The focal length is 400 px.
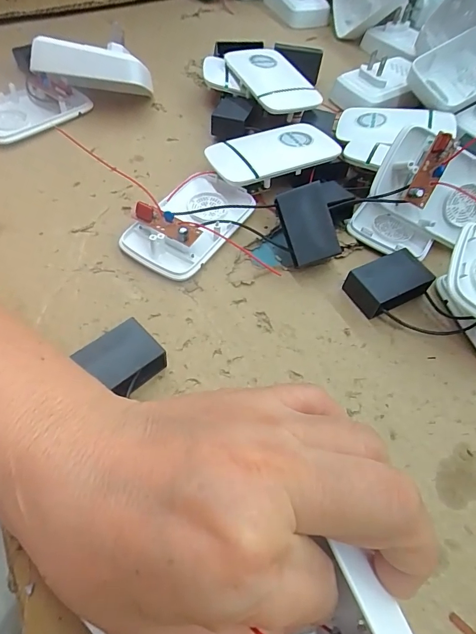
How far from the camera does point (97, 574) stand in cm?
10.6

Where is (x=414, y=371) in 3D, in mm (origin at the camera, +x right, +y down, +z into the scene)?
(102, 32, 228)

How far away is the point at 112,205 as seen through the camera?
0.951ft

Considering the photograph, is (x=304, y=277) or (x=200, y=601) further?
(x=304, y=277)

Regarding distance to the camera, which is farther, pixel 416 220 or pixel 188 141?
pixel 188 141

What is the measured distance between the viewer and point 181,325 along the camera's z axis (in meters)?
0.23

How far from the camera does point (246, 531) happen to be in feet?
0.32

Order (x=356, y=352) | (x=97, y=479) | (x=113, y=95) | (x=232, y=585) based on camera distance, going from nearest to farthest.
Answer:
(x=232, y=585) < (x=97, y=479) < (x=356, y=352) < (x=113, y=95)

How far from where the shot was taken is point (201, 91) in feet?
1.28

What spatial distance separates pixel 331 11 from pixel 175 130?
28.2 centimetres

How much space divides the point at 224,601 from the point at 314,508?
32 millimetres

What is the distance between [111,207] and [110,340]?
0.13 metres

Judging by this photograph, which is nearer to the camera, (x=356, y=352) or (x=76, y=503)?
(x=76, y=503)

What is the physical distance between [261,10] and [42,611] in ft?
2.07

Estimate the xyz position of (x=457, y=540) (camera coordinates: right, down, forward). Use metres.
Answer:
(0.101, 0.102, 0.182)

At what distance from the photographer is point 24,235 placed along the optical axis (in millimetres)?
266

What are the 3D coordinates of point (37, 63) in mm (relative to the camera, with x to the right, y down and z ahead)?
(-170, -214, 334)

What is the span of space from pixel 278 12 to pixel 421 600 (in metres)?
0.61

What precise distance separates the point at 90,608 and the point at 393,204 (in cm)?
25.8

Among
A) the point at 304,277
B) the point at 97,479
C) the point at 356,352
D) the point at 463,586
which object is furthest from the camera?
the point at 304,277

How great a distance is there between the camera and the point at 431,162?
24.5 cm

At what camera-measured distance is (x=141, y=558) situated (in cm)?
10.1

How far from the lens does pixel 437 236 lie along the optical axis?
277 millimetres
